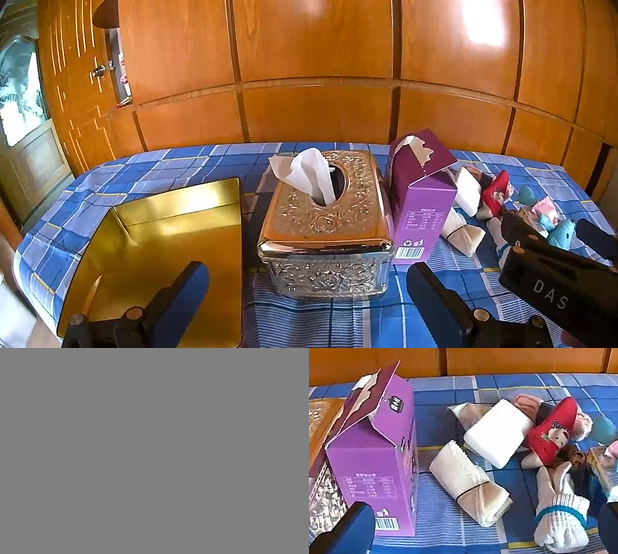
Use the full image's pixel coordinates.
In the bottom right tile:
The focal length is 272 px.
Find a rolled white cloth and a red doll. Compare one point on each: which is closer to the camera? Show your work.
Rolled white cloth: pixel (467, 482), depth ≈ 29.2 cm
Red doll: pixel (551, 436), depth ≈ 34.1 cm
Compare the depths: 29.2 < 34.1
Closer: rolled white cloth
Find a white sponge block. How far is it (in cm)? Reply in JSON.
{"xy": [498, 432], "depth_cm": 32.7}
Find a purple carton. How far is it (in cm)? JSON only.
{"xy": [379, 459], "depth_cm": 19.1}
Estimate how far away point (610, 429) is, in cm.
30.5
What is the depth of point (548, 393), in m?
0.50
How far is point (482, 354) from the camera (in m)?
0.56
